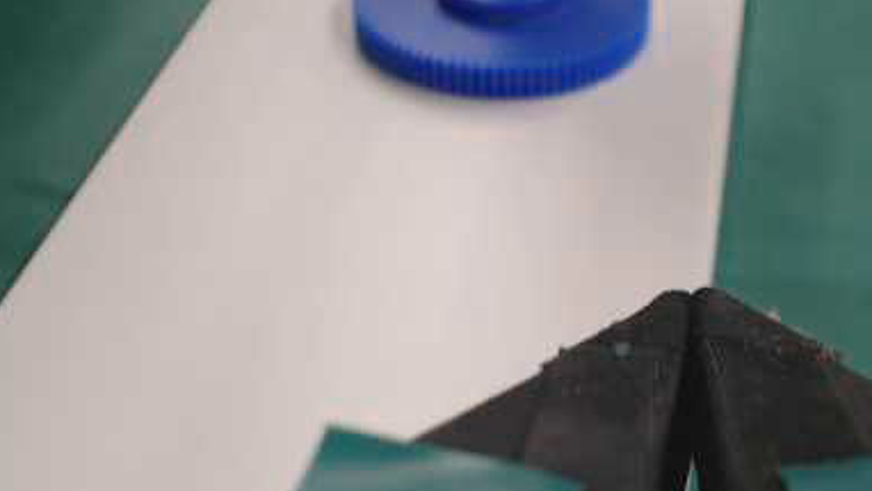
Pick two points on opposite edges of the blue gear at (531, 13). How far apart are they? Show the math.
True size ≈ 11.9 cm
Edge pixels: (357, 13), (649, 13)
Size in pixels = 649 - 357 = 292 px
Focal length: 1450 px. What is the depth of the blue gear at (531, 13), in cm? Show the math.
Depth = focal length · true size / size in pixels = 1450 · 11.9 / 292 = 59.1 cm
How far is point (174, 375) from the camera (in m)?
0.436
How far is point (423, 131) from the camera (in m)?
0.548
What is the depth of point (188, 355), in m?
0.443
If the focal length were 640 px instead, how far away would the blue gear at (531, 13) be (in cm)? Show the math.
Depth = focal length · true size / size in pixels = 640 · 11.9 / 292 = 26.1 cm
